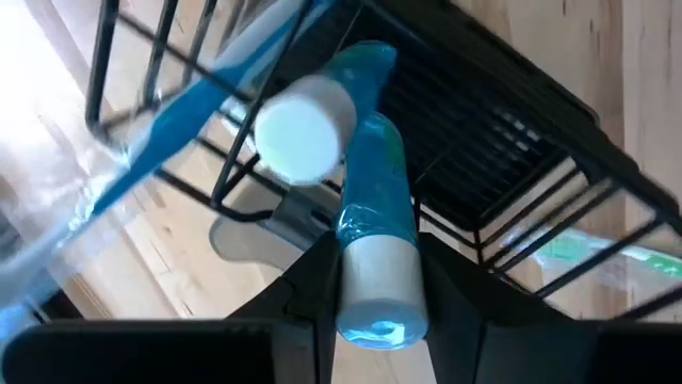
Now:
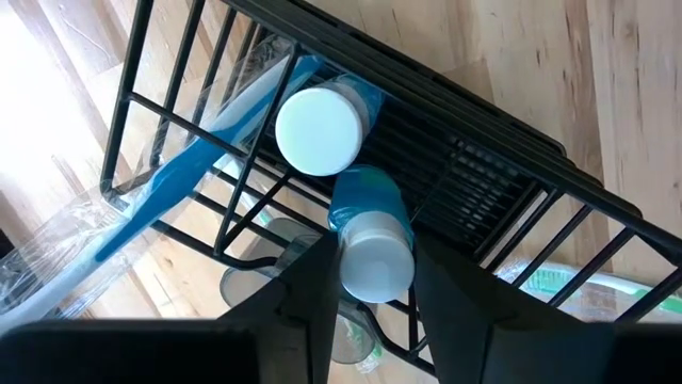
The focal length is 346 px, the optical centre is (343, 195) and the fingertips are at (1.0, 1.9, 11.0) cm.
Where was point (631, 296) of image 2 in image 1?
[643, 262]
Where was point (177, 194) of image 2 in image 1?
[180, 140]
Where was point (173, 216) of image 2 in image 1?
[175, 164]
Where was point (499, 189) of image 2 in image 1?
[516, 153]
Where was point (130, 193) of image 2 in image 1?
[126, 136]
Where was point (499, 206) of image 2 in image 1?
[513, 171]
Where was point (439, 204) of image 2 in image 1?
[450, 163]
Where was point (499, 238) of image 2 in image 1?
[509, 204]
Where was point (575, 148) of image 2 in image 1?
[597, 107]
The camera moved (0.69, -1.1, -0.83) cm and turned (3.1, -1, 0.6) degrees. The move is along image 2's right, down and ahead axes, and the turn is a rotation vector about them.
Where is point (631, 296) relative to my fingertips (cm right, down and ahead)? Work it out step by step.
In image 1: (643, 262)
Lens distortion: small
Without the rotation = (643, 262) rotated by (-3.1, 1, -0.6) degrees = (658, 280)
Disparity in x = 658 - 631 = 27 px
Pixels from centre = 658 - 343 = 315 px
Depth = (focal length * move right - pixels from centre * move ahead) / disparity = (346 * 0.69 - 315 * (-0.83)) / 27 = (238.74 - (-261.45)) / 27 = 500.19 / 27 = 18.5 cm
Right of the camera ≈ 15.6 cm
Down from the camera ≈ 5.5 cm
Offset = (right, down, depth) - fingertips = (15.6, 5.5, 18.5) - (1.0, 1.9, 11.0) = (14.6, 3.6, 7.5) cm
Between the fingers? no
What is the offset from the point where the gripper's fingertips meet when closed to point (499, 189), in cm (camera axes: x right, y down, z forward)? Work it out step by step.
In image 1: (516, 153)
Lens distortion: small
Without the rotation = (516, 153) rotated by (-3.1, 1, -0.6) degrees = (522, 170)
Disparity in x = 522 - 499 = 23 px
Pixels from centre = 522 - 343 = 179 px
Depth = (focal length * move right - pixels from centre * move ahead) / disparity = (346 * 0.69 - 179 * (-0.83)) / 23 = (238.74 - (-148.57)) / 23 = 387.31 / 23 = 16.8 cm
Right of the camera = (x - centre x) * depth / focal length = (499 - 343) * 16.8 / 346 = 7.6 cm
Down from the camera = (y - centre y) * depth / focal length = (189 - 195) * 16.8 / 346 = -0.3 cm
Offset = (right, down, depth) - fingertips = (7.6, -0.3, 16.8) - (1.0, 1.9, 11.0) = (6.6, -2.2, 5.8) cm
Between the fingers? no
